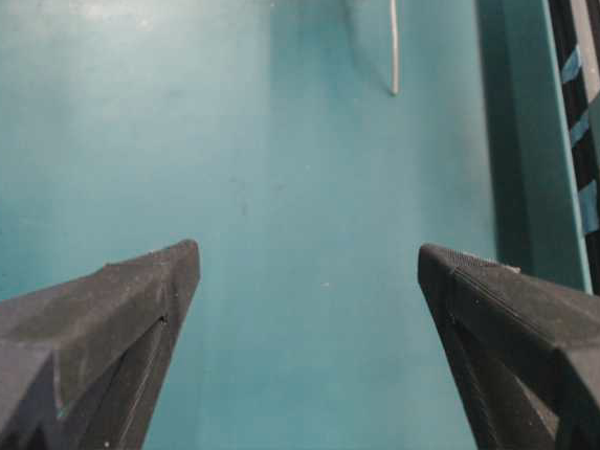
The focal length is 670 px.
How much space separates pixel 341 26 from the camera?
313 millimetres

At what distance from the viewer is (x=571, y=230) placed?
0.892 ft

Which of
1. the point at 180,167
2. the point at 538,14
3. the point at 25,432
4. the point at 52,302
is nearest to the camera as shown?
the point at 25,432

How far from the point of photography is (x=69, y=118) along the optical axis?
0.286 meters

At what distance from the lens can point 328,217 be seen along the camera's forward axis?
0.889ft

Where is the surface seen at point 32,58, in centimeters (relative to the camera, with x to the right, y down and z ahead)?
(-12.0, -7.5, 29.9)

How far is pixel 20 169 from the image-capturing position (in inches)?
10.82

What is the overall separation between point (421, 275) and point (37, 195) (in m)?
0.174

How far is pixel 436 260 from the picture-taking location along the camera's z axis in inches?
6.08

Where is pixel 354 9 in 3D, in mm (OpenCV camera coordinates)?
(26, -102, 317)

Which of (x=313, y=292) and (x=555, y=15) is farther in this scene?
(x=555, y=15)

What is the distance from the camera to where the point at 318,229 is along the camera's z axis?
26.8cm

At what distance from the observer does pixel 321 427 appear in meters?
0.236

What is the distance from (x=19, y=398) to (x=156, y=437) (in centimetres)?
15.5

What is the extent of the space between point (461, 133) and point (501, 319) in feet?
0.605

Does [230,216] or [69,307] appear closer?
[69,307]

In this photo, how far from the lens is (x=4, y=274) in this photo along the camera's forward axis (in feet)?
0.838

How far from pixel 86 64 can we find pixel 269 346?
153 millimetres

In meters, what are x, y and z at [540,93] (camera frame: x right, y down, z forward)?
(0.108, -0.059, 0.300)

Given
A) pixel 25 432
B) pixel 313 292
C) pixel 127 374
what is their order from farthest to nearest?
pixel 313 292 → pixel 127 374 → pixel 25 432

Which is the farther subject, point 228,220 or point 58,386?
point 228,220

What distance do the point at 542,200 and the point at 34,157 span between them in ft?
0.698

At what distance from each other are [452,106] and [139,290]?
211 mm
